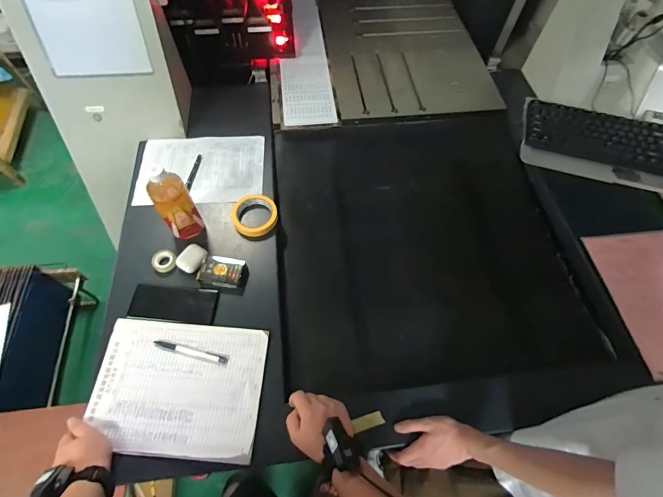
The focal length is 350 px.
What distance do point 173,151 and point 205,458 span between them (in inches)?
27.03

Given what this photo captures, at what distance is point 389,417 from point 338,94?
82.1 cm

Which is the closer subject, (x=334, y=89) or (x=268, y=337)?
(x=268, y=337)

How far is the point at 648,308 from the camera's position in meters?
0.681

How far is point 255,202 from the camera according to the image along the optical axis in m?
0.793

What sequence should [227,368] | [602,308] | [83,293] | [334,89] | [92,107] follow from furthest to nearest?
[83,293], [334,89], [92,107], [602,308], [227,368]

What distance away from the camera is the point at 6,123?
177.9 centimetres

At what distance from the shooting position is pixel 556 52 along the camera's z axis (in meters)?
0.930

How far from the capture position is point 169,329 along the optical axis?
651mm

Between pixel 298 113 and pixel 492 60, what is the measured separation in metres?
0.638

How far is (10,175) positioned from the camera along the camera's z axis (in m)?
1.671

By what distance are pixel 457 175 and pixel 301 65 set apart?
0.557 m

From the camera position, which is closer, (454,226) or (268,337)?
(268,337)

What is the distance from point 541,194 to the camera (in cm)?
84.2

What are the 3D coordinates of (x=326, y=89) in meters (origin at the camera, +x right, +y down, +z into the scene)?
(-0.013, -0.454, 0.985)

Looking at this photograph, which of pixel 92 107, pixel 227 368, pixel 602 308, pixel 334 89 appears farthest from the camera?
pixel 334 89

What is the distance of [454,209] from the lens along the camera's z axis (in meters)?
0.934

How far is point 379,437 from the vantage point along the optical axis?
22.88 inches

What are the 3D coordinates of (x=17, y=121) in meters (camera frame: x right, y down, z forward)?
(-1.645, -0.667, 1.814)

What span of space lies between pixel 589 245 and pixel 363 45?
2.751ft

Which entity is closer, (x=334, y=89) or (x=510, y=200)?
(x=510, y=200)

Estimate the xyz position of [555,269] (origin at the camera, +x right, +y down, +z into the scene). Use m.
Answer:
(0.523, 0.048, 0.810)

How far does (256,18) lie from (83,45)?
43.5cm
